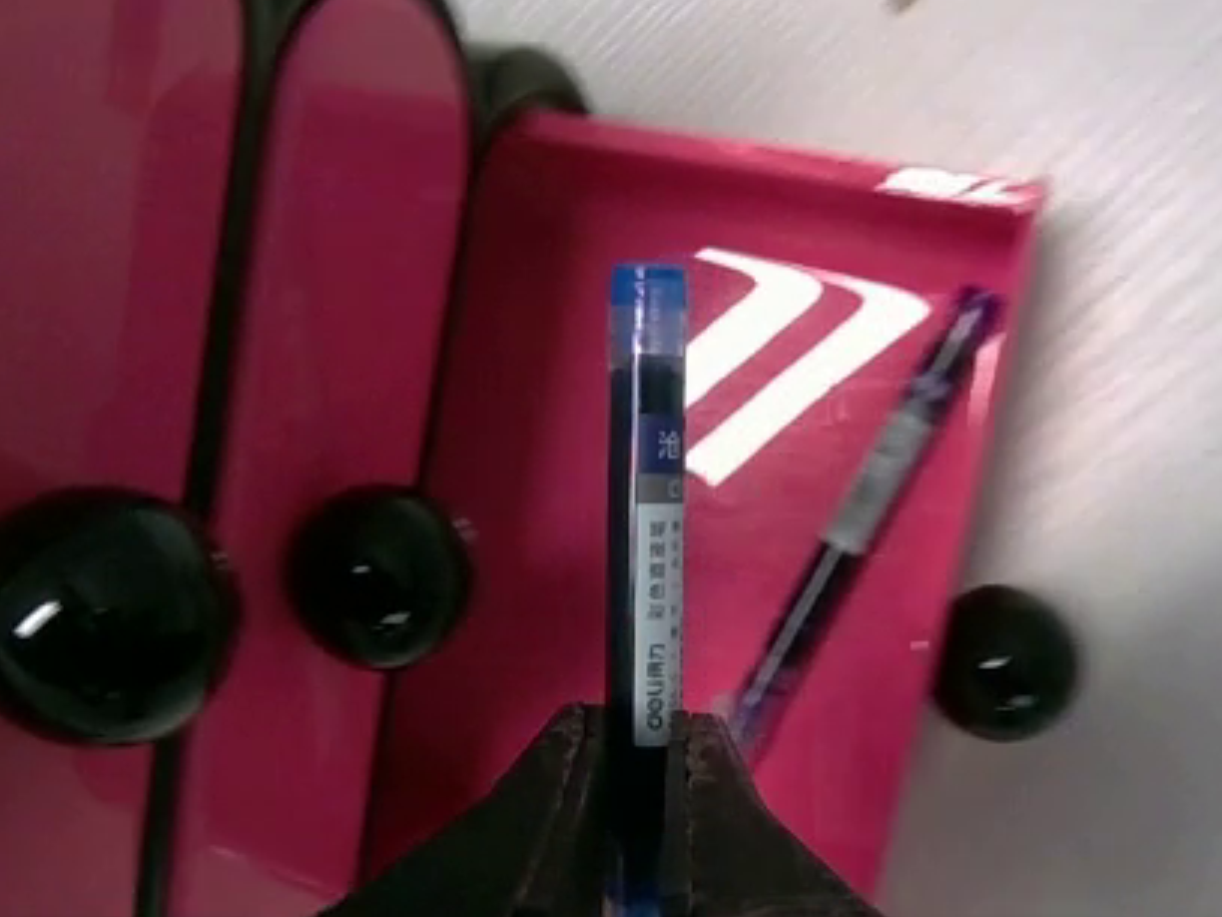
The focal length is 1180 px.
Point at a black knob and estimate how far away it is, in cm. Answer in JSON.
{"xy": [97, 609], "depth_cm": 12.8}
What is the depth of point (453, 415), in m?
0.268
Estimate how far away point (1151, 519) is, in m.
0.239
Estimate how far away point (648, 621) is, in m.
0.142
